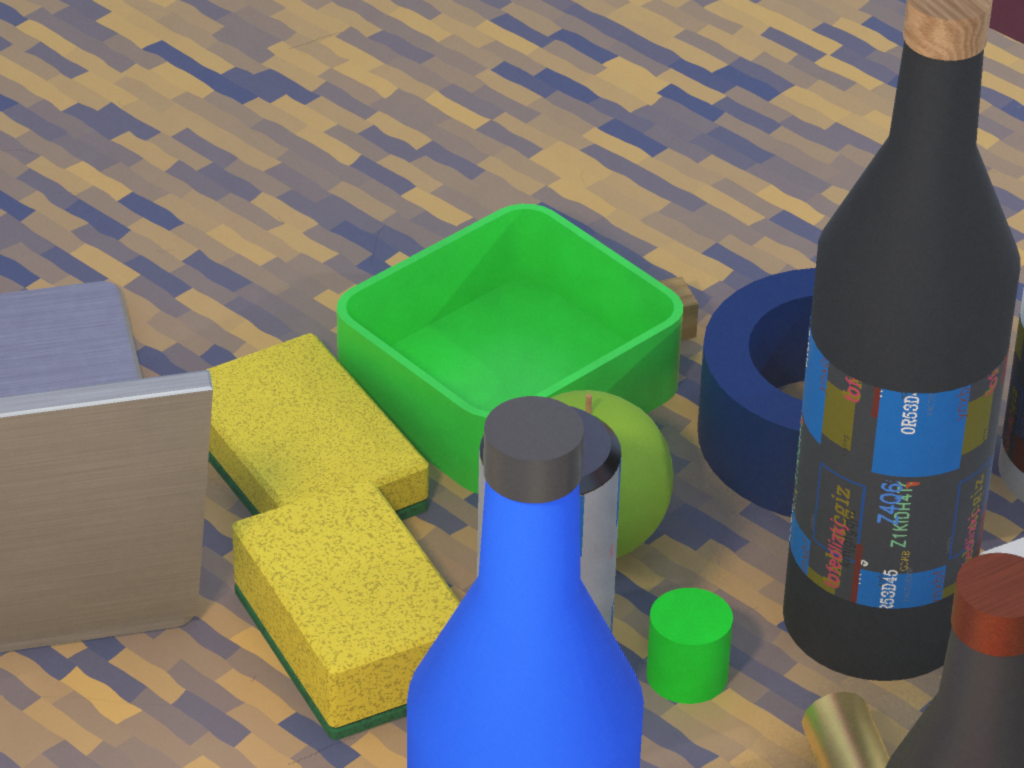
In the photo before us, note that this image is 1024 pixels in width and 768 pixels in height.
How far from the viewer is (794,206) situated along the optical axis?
1630mm

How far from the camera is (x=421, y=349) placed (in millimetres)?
1538

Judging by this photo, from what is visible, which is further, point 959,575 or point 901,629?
point 901,629

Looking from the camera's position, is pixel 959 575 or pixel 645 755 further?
pixel 645 755

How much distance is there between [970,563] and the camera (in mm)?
1100

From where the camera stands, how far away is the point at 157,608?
1.383 meters

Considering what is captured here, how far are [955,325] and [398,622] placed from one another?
0.818 ft

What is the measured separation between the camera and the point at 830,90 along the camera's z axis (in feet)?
5.591

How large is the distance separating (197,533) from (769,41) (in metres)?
0.531

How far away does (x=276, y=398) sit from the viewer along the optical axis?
147.3 centimetres

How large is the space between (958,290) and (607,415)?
0.635ft

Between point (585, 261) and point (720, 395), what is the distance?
0.120 m

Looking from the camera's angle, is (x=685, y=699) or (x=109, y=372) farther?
(x=109, y=372)

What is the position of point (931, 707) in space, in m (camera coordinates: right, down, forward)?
(0.137, 0.106, 1.131)

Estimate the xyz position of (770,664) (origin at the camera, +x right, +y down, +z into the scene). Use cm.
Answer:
(10.4, 11.3, 139.3)

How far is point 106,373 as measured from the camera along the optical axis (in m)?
1.507

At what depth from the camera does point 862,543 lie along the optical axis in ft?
4.406

